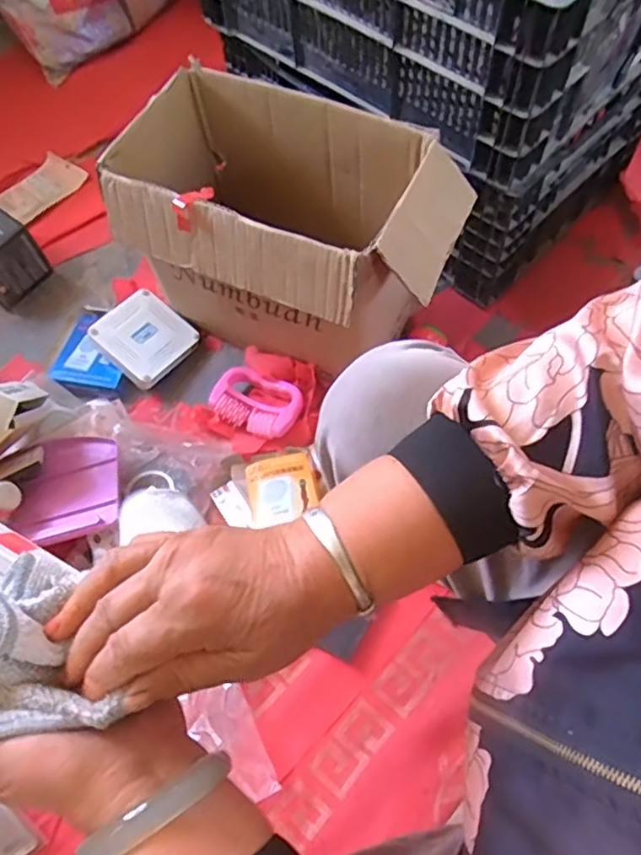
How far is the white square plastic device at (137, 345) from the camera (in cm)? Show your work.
Edge pixels: (114, 307), (175, 367)
Physical span ≈ 13.2 cm
Span in the image = sqrt((175 - 114)^2 + (367 - 307)^2) = 86 px
Focal length ≈ 630 px
Depth = focal length * physical span / span in the image = 630 * 13.2 / 86 = 96.7 cm
